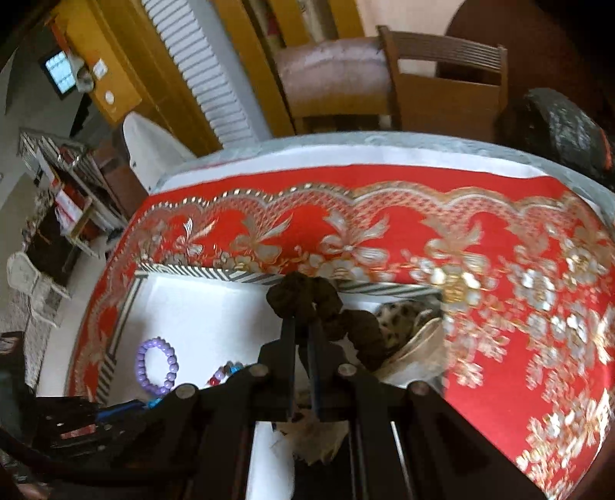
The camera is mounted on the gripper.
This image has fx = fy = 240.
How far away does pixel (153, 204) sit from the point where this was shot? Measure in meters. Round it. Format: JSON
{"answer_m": 0.41}
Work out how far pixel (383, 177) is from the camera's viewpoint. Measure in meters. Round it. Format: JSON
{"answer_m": 0.27}
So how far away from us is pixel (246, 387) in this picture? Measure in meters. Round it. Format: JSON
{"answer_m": 0.07}
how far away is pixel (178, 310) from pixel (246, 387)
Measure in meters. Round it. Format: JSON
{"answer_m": 0.21}
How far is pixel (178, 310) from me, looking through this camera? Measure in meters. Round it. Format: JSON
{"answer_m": 0.24}
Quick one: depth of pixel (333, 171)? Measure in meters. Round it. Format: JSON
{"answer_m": 0.29}
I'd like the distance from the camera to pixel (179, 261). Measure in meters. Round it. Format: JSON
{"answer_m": 0.29}
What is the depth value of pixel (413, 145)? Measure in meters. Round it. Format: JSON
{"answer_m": 0.29}
